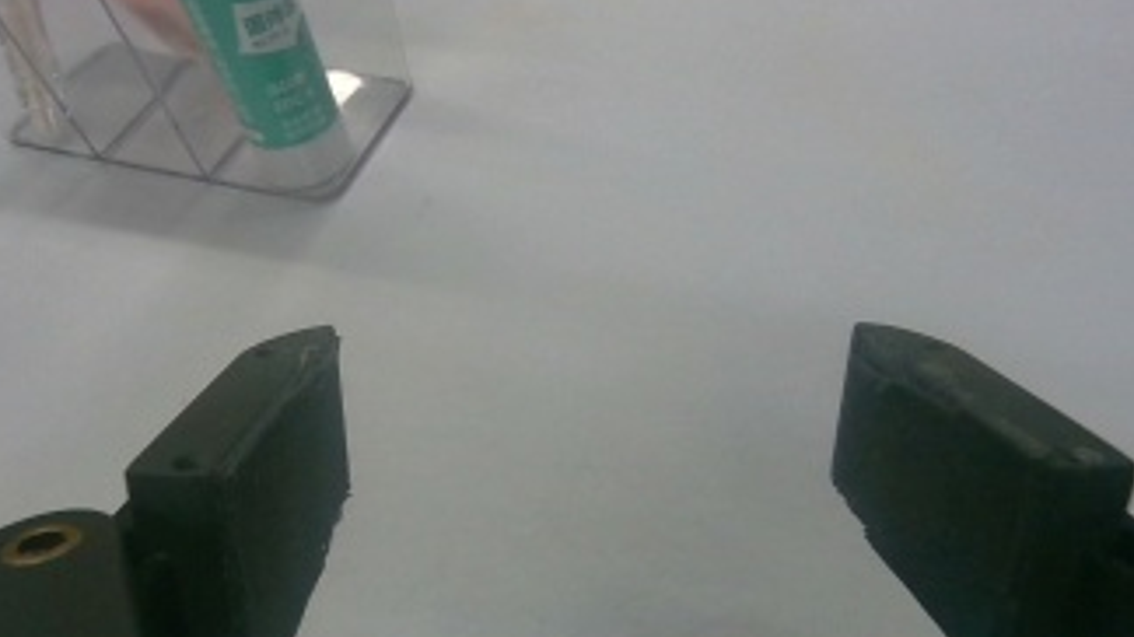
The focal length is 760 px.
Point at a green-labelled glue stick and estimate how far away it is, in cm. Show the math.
Position in the image: (285, 71)
Opposite edges: (223, 82), (311, 39)
Size in the image = sqrt((311 - 223)^2 + (82 - 39)^2) = 98 px
Actual size: about 2.5 cm
Distance = focal length * actual size / size in the image = 760 * 2.5 / 98 = 19.4 cm
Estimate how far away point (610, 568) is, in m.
0.150
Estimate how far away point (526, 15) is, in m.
0.263
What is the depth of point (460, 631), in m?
0.145
